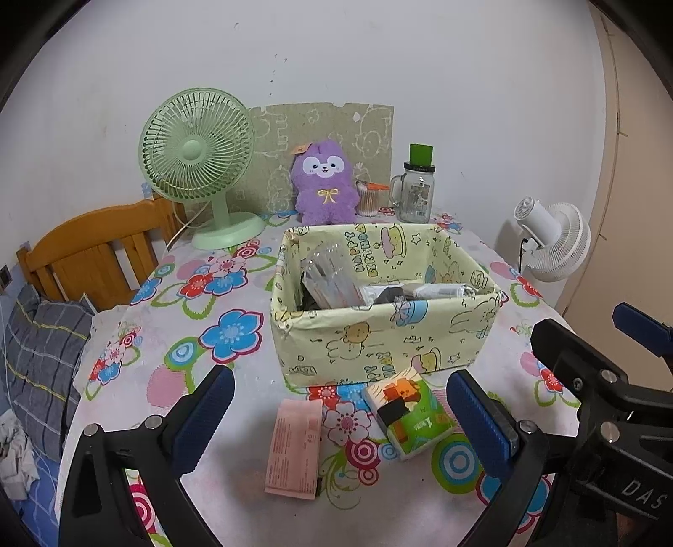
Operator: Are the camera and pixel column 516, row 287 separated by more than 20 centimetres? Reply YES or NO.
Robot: YES.
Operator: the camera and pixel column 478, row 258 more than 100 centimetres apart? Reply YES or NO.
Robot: NO.
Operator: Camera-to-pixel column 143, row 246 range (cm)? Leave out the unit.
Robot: 58.3
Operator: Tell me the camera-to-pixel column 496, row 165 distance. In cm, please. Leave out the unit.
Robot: 63.7
